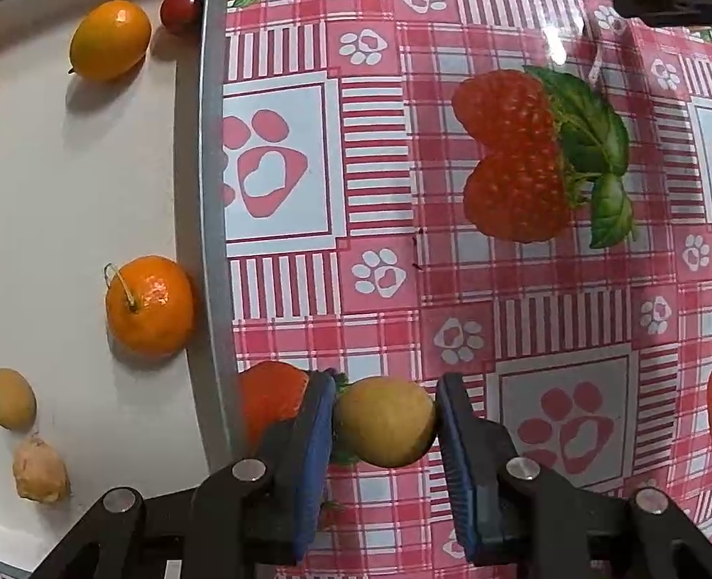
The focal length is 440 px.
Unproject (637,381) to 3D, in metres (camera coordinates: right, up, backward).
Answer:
(0.139, -0.048, -0.183)

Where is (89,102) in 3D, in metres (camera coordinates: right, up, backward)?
(-0.135, 0.091, -0.174)

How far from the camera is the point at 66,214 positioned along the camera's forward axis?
176 millimetres

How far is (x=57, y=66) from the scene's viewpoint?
0.567ft

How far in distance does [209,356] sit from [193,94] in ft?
0.383

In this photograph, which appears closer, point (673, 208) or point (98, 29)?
point (98, 29)

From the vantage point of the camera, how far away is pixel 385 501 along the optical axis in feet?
0.604

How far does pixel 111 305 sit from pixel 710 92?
1.077ft

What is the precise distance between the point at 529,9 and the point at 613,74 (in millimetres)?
55

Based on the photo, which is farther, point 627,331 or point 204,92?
point 627,331

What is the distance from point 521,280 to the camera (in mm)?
182

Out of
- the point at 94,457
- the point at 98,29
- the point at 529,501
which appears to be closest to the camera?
the point at 529,501

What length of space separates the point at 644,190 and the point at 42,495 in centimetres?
33.3

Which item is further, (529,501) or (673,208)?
(673,208)

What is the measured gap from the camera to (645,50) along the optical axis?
17.7 centimetres

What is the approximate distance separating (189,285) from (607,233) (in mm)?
185

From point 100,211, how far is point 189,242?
0.166 feet

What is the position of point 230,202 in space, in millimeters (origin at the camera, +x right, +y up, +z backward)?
(-54, 37, -181)

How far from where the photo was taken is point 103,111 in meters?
0.175

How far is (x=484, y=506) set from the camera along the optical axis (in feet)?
0.232

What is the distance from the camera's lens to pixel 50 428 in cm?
17.8

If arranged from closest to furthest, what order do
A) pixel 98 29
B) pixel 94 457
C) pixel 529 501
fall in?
pixel 529 501 < pixel 98 29 < pixel 94 457

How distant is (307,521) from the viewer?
0.075m
